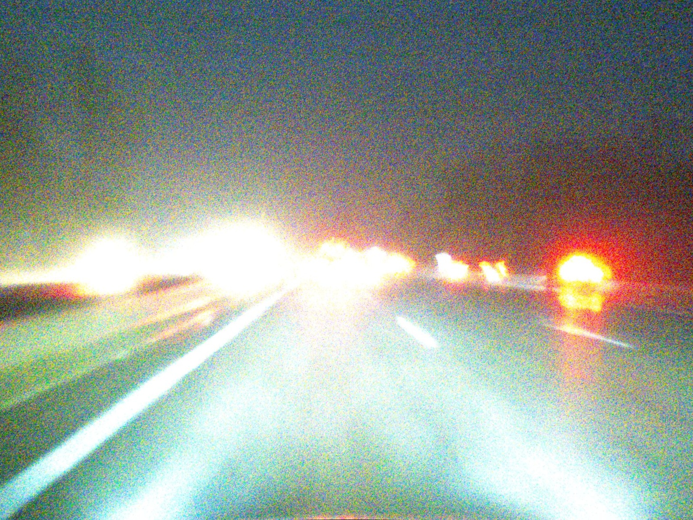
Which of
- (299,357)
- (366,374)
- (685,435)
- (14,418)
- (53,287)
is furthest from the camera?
(53,287)

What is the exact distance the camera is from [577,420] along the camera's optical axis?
270 inches

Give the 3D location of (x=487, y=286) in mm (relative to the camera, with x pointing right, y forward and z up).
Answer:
(12677, 62668, -2247)

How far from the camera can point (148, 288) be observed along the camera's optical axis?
20148mm

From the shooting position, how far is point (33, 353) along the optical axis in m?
7.86

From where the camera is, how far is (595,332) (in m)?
15.1

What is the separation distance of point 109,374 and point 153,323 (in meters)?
3.39

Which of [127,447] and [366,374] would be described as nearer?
[127,447]

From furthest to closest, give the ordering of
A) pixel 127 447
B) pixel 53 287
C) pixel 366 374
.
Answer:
pixel 53 287
pixel 366 374
pixel 127 447

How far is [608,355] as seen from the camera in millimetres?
11819

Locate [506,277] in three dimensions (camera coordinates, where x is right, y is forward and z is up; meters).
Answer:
(14.37, 62.71, -1.46)

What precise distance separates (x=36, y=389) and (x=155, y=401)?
1250 mm

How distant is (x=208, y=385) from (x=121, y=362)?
2.38m

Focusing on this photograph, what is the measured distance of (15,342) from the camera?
745 centimetres

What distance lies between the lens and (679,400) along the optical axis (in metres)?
7.94

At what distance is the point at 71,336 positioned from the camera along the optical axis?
9042 millimetres

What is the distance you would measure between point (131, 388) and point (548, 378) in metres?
5.32

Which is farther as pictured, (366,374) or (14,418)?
(366,374)

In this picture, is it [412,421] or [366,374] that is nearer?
[412,421]

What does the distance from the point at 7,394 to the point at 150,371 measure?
2720mm

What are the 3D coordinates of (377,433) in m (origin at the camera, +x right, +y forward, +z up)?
(0.27, 6.26, -1.48)

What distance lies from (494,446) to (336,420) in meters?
1.66

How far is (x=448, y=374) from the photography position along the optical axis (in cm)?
941
